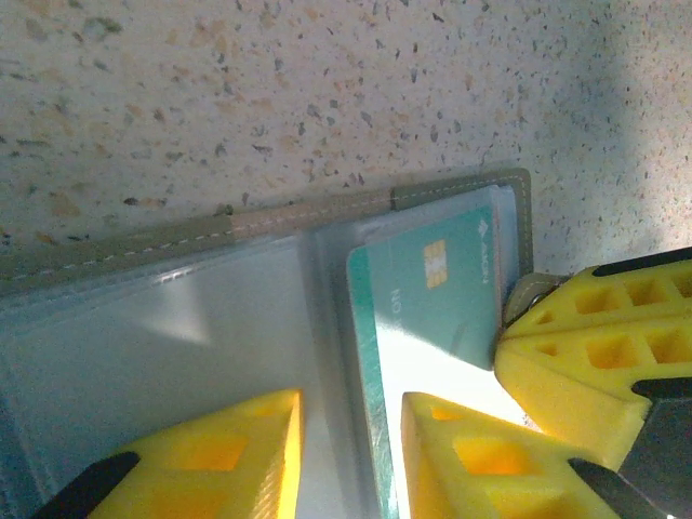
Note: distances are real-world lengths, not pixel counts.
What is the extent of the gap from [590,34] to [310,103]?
127 mm

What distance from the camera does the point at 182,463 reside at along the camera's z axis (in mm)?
65

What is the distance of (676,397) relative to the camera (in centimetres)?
8.8

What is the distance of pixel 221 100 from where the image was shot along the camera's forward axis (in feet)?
0.27

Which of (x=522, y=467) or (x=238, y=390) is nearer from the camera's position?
(x=522, y=467)

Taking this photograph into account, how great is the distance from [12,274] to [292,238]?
0.166ft

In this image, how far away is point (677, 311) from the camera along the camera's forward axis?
0.347ft

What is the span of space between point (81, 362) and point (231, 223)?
0.04 m

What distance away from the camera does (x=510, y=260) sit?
0.14 meters

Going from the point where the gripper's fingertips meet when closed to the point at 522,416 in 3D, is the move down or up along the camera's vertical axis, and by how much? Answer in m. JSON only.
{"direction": "down", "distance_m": 0.023}

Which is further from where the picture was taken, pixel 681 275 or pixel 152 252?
pixel 681 275

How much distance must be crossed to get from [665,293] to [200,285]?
4.68 inches

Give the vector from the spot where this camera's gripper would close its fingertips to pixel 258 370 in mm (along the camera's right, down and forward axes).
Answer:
(-21, -9, 1)

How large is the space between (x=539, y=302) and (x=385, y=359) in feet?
0.21

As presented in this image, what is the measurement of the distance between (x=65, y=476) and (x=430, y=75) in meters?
0.12

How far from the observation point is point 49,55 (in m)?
0.07

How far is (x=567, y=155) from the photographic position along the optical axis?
0.16 meters

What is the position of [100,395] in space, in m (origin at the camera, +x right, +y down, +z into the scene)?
(-0.045, 0.025, 0.076)

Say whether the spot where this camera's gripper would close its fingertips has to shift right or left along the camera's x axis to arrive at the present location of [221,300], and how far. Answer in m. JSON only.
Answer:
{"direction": "left", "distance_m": 0.027}

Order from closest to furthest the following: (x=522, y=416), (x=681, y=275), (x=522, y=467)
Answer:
(x=522, y=467), (x=681, y=275), (x=522, y=416)

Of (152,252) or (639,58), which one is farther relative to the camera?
(639,58)

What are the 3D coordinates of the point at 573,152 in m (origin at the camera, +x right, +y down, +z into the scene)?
(0.086, -0.040, 0.159)

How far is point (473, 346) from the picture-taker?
0.404 feet

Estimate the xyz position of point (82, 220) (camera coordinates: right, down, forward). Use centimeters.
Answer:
(-4.5, -0.7, 7.1)

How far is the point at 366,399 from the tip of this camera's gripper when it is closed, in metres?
0.006

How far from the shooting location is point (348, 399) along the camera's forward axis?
106mm

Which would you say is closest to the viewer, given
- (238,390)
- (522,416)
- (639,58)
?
(238,390)
